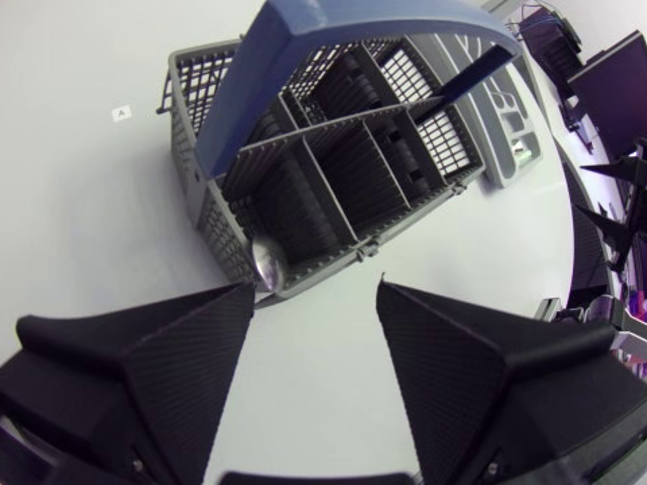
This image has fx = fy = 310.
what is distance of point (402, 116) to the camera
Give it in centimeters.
around 21.9 cm
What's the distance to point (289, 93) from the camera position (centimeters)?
around 22.8 cm
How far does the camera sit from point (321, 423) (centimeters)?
around 25.4 cm
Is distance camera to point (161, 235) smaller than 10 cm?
no
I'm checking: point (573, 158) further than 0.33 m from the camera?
yes
